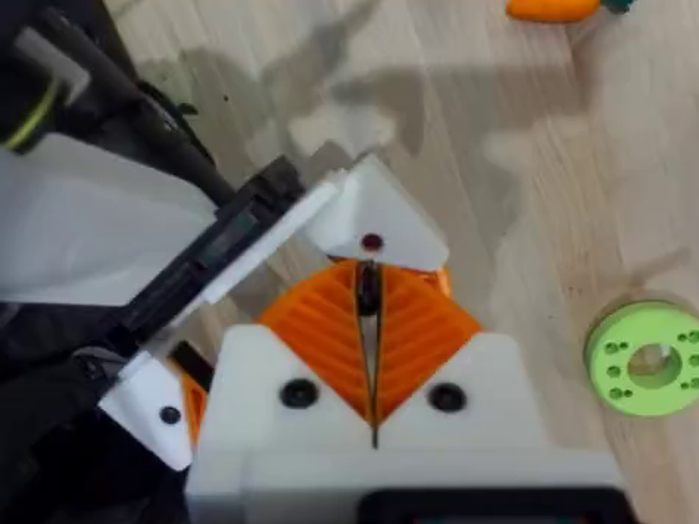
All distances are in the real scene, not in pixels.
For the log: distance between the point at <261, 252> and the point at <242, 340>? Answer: Close to 7.3 centimetres.
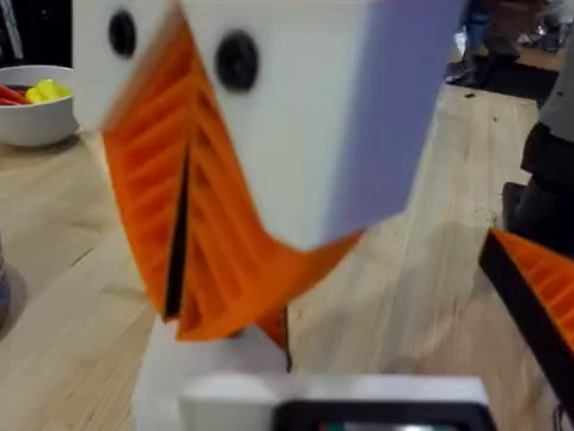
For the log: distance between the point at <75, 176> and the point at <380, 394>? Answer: Close to 51.0 centimetres.
